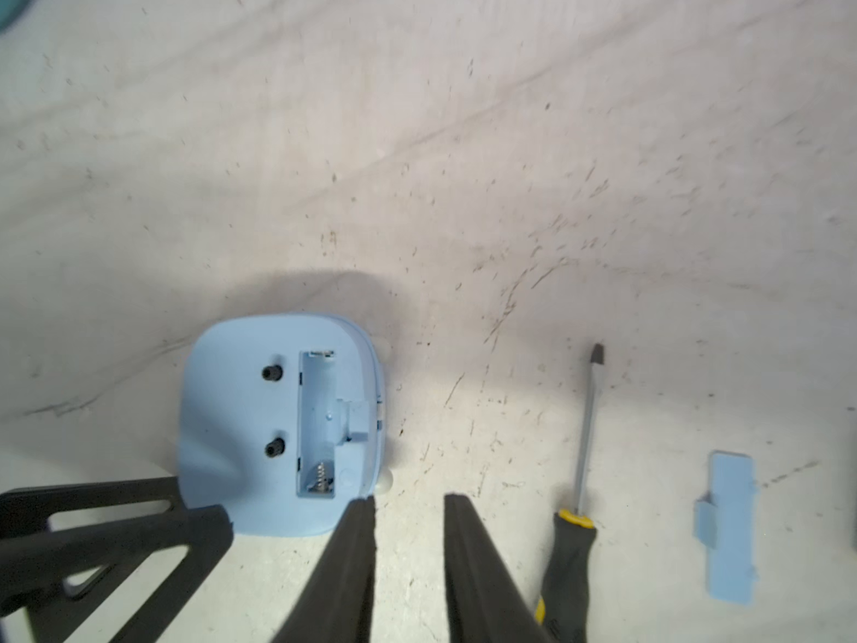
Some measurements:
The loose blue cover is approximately 25 millimeters in width.
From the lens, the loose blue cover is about 164 millimeters away.
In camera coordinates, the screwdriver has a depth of 173 millimeters.
